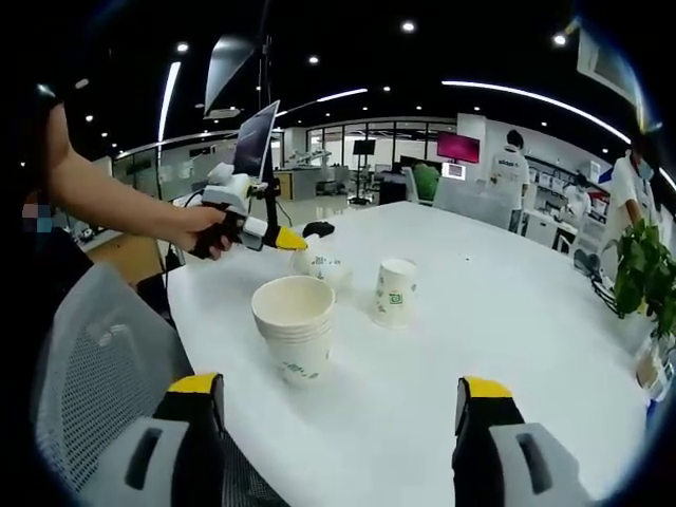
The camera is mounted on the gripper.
Q: Looking at the cup @ (x=292, y=306), how wide is it?
A. 4.0 inches B. 2.3 inches
A: B
Q: need distance the cup @ (x=292, y=306) to the black mouse @ (x=320, y=226)
A. 18.0 inches B. 9.7 inches C. 62.3 inches D. 33.5 inches
A: A
Q: What depth does the camera see the cup @ (x=292, y=306) at?
A. 4.7 inches B. 14.6 inches C. 2.7 inches D. 8.3 inches
A: D
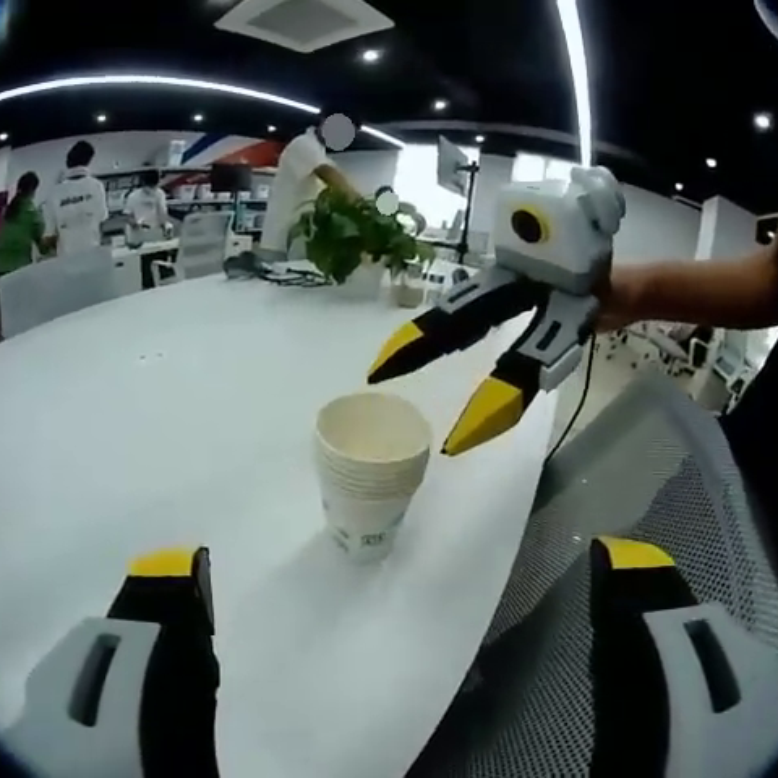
Q: Looking at the plain cup @ (x=370, y=433), how wide is it?
A. 1.7 inches B. 3.5 inches C. 2.4 inches
A: C
Q: need distance the plain cup @ (x=370, y=433) to the plant @ (x=346, y=234)
A. 13.5 inches B. 26.3 inches
A: B
Q: What depth does the camera see the plant at?
A. 44.8 inches B. 29.9 inches
A: B
